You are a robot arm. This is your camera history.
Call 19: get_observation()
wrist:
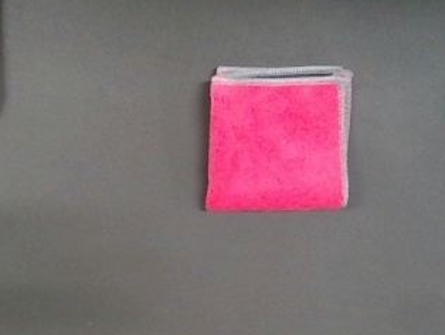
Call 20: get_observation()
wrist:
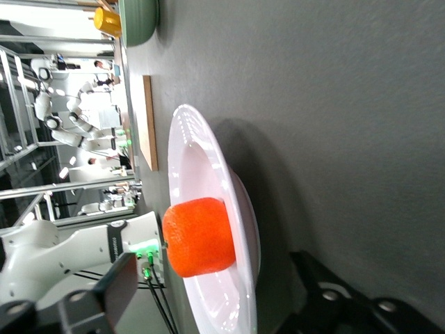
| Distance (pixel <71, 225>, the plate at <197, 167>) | 127.1 cm |
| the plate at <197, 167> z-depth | 26.8 cm |
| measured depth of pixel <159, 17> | 44.2 cm |
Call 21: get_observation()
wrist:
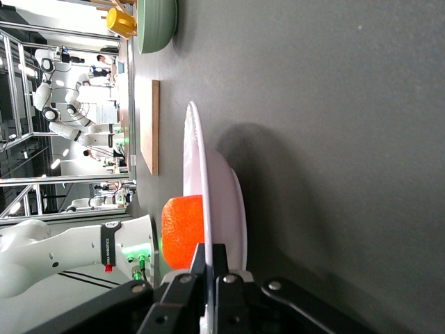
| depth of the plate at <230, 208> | 17.0 cm |
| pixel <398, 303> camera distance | 11.0 cm |
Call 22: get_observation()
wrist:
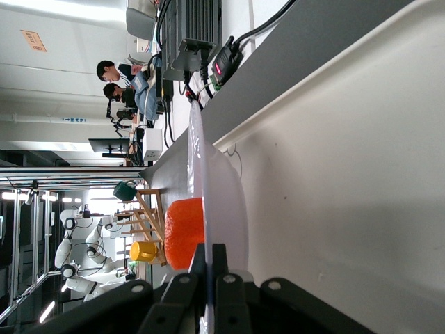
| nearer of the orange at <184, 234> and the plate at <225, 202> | The plate |
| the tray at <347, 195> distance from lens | 16.3 cm |
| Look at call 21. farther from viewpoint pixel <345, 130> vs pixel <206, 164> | Pixel <206, 164> |
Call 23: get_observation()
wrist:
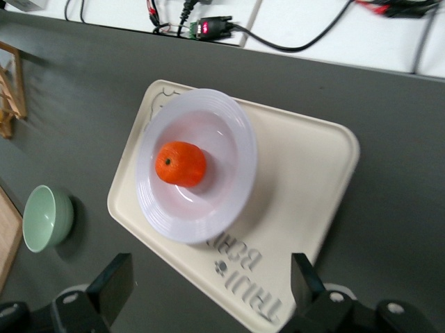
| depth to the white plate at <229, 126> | 37.6 cm |
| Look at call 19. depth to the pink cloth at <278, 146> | 47.8 cm |
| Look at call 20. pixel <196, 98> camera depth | 29.9 cm |
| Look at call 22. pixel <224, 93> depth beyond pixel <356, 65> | 21.5 cm |
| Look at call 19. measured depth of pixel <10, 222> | 48.7 cm |
